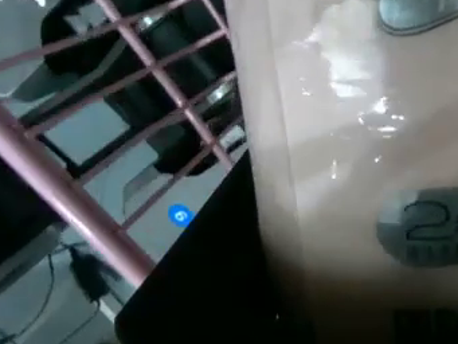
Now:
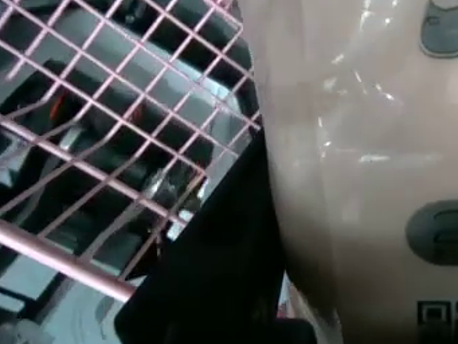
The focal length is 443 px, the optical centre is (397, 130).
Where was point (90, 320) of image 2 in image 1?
[118, 194]
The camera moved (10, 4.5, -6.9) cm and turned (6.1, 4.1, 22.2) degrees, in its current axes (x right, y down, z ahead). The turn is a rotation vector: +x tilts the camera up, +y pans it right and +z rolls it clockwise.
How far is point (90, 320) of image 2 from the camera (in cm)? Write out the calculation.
Match in image 1: (118, 194)
Lens distortion: small
Without the rotation = (118, 194) rotated by (-6.1, -4.1, -22.2) degrees = (120, 363)
Parallax in y = 363 - 320 = 43 px
Pixels from centre = 363 - 130 = 233 px
Depth = (focal length * move down - pixels from centre * move ahead) / parallax = (443 * 4.5 - 233 * (-6.9)) / 43 = (1993.5 - (-1607.7)) / 43 = 3601.2 / 43 = 83.7 cm
